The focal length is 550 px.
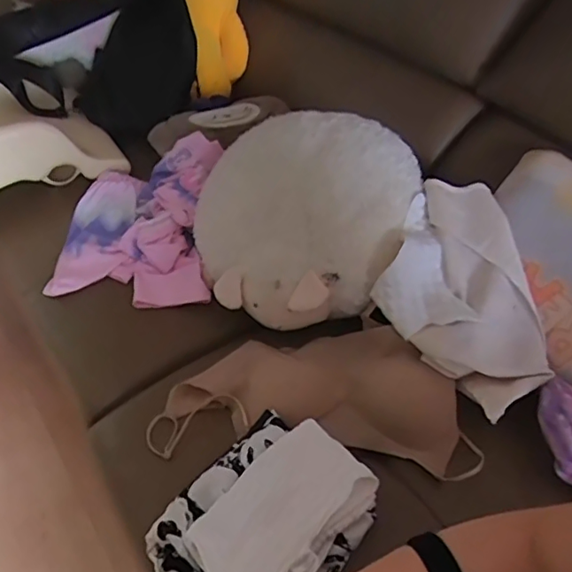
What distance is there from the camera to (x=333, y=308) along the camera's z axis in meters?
0.765

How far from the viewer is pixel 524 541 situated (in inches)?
15.31

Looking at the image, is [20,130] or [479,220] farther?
[20,130]

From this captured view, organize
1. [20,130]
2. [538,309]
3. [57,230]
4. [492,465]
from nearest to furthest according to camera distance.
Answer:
[492,465] < [538,309] < [20,130] < [57,230]

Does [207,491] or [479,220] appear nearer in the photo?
[207,491]

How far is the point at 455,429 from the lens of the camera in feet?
2.163

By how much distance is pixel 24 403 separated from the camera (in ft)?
3.845

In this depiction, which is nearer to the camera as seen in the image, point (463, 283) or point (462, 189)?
point (463, 283)

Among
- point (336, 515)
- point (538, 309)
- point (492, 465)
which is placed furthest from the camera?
point (538, 309)

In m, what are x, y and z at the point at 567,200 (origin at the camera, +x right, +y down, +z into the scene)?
(0.366, -0.111, 0.722)

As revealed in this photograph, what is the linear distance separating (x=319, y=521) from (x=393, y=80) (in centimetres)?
89.8

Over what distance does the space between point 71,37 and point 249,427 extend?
0.959m

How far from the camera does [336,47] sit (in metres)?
1.296

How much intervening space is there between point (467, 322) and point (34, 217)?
2.877 ft

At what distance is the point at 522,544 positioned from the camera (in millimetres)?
389

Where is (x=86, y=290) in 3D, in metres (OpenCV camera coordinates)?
(-0.308, 0.008, 0.853)

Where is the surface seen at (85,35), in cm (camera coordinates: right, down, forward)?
(-42.5, -52.9, 117.2)

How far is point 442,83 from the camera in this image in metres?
0.962

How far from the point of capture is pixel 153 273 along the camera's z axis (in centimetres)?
85.9

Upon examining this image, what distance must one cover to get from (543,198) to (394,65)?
0.494m

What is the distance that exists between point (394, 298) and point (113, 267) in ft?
1.449

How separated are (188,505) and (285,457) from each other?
0.113m

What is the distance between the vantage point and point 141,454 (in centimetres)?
72.2
